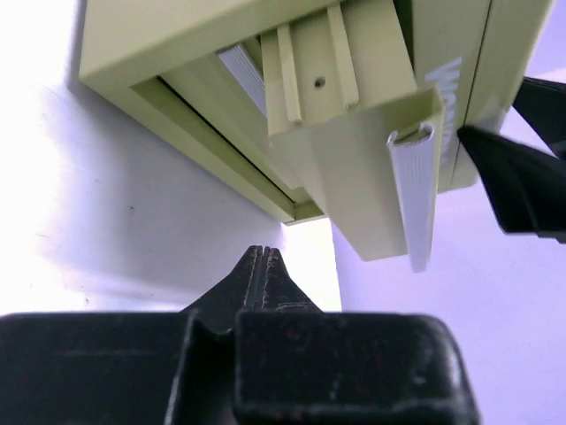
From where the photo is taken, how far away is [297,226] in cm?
44.9

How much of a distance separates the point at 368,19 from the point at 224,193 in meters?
0.176

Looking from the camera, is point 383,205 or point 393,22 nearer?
point 393,22

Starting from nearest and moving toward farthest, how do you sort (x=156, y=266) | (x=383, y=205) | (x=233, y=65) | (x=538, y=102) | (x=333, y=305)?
(x=233, y=65) → (x=156, y=266) → (x=383, y=205) → (x=538, y=102) → (x=333, y=305)

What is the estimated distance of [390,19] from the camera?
128 mm

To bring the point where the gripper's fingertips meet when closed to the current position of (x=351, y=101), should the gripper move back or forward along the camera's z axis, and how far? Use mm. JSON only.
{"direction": "back", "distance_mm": 25}

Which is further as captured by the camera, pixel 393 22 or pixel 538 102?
pixel 538 102

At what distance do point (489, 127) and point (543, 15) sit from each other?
89 millimetres

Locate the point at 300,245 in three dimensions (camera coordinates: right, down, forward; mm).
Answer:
(31, 38, 442)

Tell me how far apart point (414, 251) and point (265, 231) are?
144 millimetres

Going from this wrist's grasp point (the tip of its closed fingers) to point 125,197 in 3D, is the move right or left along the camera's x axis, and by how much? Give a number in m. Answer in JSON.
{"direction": "left", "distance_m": 0.071}

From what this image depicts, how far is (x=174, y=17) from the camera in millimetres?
145

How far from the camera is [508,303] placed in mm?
583

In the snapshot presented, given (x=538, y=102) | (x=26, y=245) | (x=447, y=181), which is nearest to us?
(x=26, y=245)

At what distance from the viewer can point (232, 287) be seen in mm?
96

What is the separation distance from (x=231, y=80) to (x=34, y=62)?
87 millimetres

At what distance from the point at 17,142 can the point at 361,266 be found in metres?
0.640

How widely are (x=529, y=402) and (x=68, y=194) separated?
2.258ft

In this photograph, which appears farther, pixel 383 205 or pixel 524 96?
pixel 524 96

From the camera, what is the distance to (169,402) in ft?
0.115

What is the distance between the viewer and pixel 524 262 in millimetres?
592

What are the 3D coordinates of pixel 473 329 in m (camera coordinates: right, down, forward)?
(0.339, 0.196, 0.591)

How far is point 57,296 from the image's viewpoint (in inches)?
5.01

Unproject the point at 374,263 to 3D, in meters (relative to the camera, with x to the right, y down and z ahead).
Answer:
(0.195, 0.094, 0.687)

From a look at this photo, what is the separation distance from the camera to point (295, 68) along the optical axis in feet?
0.445

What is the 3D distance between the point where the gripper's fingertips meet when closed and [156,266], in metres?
0.065

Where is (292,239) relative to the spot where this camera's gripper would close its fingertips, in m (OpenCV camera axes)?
(0.025, 0.012, 0.269)
